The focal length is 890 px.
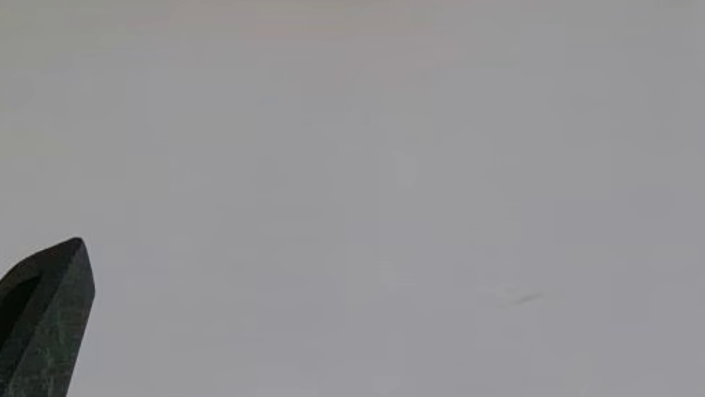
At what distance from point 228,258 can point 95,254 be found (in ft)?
0.13

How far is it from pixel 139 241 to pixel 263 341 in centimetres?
5.1

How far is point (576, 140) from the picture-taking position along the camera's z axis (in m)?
0.35

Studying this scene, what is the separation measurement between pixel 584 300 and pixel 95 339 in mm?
153

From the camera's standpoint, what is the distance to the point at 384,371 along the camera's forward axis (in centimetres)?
25.1

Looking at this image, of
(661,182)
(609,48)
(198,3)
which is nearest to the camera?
(661,182)

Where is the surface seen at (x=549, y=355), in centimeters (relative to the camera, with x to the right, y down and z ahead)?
(6.0, 4.8, 26.8)

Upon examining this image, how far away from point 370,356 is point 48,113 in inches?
5.47

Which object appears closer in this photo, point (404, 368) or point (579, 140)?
point (404, 368)

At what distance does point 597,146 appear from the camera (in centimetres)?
34.9

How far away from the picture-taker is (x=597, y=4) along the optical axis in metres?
0.43

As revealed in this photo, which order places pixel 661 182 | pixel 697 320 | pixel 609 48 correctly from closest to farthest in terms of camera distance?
pixel 697 320 → pixel 661 182 → pixel 609 48

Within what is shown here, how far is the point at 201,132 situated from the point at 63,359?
20.9 centimetres

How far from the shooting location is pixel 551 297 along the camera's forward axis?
0.937 feet

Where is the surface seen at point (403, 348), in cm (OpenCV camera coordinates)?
(1.5, 4.4, 25.9)

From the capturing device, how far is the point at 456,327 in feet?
0.88

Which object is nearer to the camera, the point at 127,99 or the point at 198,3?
the point at 127,99

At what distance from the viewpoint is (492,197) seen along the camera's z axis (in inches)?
12.42

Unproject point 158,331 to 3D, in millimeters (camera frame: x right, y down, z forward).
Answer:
(-54, 37, 246)

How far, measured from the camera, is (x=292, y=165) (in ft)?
1.01

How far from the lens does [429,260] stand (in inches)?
11.33

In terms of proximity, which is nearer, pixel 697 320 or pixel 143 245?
pixel 143 245

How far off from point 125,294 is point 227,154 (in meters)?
0.07
